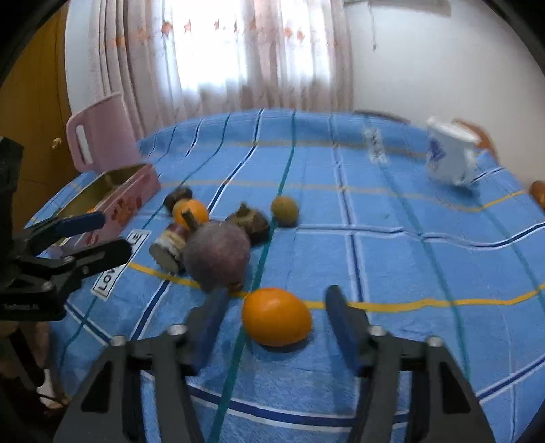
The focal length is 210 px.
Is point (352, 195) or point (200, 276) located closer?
point (200, 276)

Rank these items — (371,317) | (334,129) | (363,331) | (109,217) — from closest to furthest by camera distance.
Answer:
(363,331) < (371,317) < (109,217) < (334,129)

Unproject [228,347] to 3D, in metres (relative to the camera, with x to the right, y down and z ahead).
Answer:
(-0.029, 0.071, 0.116)

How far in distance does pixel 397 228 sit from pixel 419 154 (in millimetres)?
253

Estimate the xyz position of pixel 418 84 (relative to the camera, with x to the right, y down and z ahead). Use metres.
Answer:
(1.508, -1.572, 1.357)

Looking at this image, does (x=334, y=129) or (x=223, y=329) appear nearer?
(x=223, y=329)

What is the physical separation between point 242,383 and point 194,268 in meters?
0.08

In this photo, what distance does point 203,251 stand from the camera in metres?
0.13

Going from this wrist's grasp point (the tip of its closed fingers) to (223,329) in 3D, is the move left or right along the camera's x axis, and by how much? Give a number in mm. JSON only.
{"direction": "left", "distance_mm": 35}

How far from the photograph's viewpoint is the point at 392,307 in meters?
0.12

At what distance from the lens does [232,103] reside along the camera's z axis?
1157 millimetres

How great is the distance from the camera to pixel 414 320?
4.28 inches

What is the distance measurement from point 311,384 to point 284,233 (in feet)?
0.43

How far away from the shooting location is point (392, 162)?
310mm

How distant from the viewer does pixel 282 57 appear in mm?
1172

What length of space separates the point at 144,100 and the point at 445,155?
1244 mm

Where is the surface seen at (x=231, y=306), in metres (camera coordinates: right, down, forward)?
(-0.030, 0.051, 0.140)

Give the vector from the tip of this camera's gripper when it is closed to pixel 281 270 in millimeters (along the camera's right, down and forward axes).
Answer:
(4, -8, 32)

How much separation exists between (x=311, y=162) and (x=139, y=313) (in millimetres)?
299

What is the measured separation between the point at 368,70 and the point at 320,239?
2.55 meters

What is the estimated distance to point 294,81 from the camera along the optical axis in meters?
1.38

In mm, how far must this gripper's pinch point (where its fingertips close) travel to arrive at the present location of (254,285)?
28

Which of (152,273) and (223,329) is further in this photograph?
(152,273)

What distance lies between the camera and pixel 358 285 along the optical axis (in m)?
0.14

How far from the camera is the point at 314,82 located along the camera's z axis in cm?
156.2

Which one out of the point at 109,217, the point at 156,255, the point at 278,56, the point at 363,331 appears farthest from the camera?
the point at 278,56

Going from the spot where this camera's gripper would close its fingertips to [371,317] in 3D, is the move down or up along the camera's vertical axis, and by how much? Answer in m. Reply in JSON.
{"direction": "down", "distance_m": 0.018}
